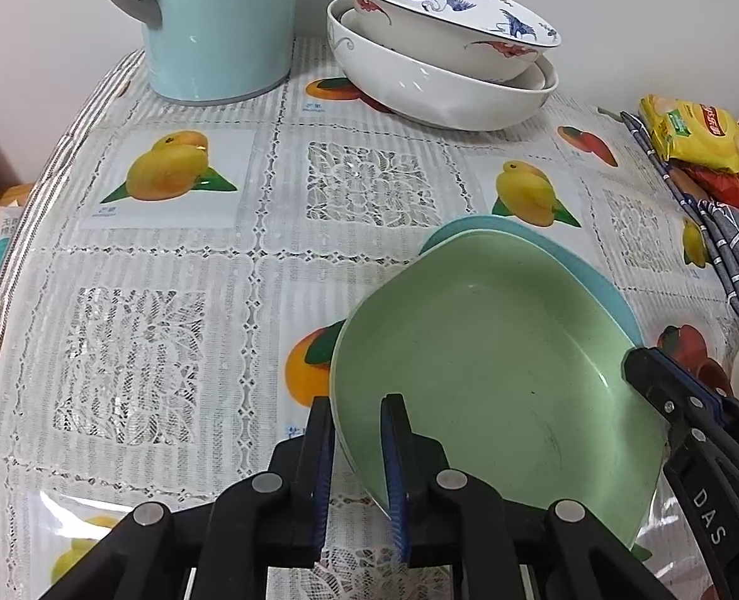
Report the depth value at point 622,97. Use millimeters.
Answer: 414mm
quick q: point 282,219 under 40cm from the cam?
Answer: Yep
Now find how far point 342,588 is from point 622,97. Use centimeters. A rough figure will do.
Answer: 63cm
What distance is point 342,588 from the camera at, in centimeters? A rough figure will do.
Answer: 13cm
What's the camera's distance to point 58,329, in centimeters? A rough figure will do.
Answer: 15cm
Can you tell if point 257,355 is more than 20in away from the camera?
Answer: Nope
